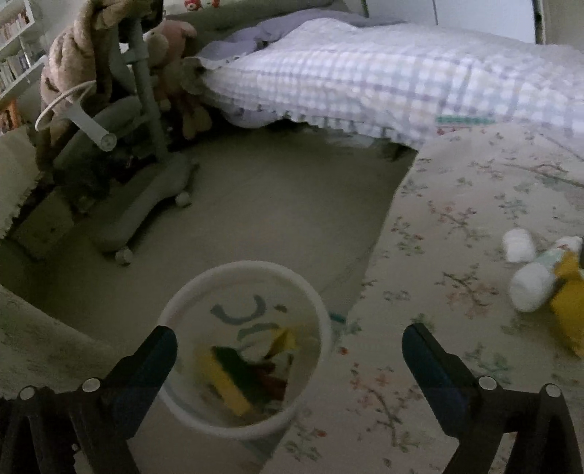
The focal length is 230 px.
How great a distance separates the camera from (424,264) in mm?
212

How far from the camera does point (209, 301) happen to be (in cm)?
31.5

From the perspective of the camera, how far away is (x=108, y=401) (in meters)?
0.049

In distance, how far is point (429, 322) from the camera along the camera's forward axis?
17.5 centimetres

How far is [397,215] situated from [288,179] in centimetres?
69.6

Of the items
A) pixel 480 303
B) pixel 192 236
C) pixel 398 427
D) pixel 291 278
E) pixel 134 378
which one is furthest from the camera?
pixel 192 236

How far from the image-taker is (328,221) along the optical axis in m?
0.725

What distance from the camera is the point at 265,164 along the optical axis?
1.033 m

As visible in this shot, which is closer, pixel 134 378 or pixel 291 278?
pixel 134 378

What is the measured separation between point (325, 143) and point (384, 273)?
93.8cm

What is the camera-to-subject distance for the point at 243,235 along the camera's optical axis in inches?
30.41

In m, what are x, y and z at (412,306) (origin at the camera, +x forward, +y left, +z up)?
(0.190, -0.107, -0.058)

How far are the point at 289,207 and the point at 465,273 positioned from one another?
2.141 feet

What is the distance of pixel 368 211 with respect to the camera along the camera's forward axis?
0.713 m

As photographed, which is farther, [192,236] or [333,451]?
[192,236]

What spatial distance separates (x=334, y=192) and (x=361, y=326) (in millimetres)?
658

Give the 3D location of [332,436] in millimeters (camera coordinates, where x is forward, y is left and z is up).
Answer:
(138, -32, -144)
